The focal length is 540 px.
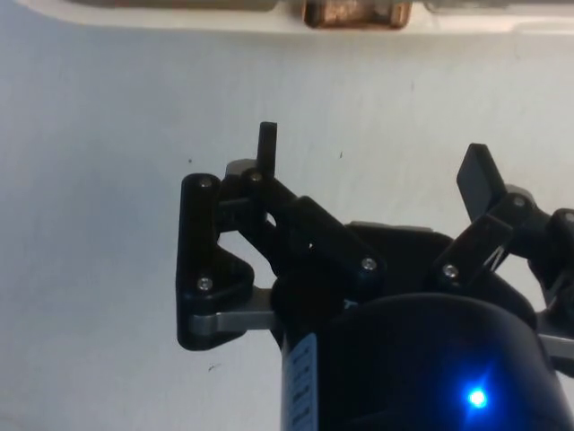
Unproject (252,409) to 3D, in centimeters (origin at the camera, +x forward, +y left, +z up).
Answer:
(56.1, 3.7, -18.9)

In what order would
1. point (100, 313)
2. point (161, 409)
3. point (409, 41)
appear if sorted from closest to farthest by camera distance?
1. point (409, 41)
2. point (100, 313)
3. point (161, 409)

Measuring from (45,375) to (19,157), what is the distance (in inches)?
8.92

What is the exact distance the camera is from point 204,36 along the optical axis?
0.379 metres

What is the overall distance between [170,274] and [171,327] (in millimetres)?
59

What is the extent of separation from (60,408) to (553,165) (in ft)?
1.664

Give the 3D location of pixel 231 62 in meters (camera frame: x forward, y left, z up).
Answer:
(0.388, 0.040, 0.115)

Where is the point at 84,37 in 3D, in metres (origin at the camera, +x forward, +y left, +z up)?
(0.378, 0.140, 0.129)

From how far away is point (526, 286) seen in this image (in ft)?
1.606

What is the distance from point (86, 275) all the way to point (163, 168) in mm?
126

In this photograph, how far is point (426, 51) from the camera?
38.7 centimetres

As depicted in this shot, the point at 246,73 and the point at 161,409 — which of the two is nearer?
the point at 246,73

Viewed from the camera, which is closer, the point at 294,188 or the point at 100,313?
the point at 294,188

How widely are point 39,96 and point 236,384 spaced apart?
12.46 inches

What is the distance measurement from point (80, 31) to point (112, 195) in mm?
124

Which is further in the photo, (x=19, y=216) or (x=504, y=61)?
(x=19, y=216)

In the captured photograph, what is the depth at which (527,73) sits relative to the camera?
1.296 feet

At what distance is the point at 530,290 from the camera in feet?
1.615

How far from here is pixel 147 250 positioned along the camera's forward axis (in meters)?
0.462

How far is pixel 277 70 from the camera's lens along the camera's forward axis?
39.0 centimetres

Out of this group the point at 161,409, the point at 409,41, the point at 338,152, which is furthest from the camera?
the point at 161,409

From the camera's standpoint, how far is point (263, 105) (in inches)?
15.84

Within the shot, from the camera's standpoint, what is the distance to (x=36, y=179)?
1.406 feet
